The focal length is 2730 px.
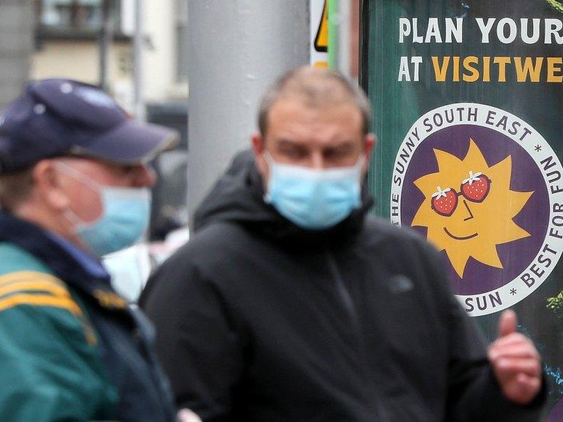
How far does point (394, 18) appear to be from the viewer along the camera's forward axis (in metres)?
9.00

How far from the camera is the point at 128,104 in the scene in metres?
66.9

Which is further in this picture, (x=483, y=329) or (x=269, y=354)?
(x=483, y=329)

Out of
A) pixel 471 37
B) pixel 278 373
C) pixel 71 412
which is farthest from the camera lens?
pixel 471 37

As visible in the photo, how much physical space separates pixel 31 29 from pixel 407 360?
51.1 metres

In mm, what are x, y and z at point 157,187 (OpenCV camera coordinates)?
(-3237, -601, 71227)

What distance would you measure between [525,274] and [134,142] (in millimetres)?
4108

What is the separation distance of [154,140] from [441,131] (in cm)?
395

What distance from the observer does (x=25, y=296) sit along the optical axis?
4.47 meters

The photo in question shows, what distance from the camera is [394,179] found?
9.00 m

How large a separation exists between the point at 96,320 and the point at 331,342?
97cm

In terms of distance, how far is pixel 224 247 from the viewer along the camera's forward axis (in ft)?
18.6

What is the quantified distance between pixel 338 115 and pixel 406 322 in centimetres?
47

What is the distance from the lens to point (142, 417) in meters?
4.68

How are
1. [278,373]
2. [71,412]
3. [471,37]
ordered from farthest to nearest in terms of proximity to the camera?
[471,37], [278,373], [71,412]

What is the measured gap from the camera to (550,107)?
8913mm

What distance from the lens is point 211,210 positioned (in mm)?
5943

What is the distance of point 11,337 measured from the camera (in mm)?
4380

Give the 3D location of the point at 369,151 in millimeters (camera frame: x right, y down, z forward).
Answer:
(192, -131, 5955)

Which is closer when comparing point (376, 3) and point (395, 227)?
point (395, 227)

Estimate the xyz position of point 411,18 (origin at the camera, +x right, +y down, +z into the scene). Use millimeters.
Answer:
(426, -632, 8980)

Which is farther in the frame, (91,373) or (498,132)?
(498,132)

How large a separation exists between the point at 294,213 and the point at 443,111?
3.37 meters
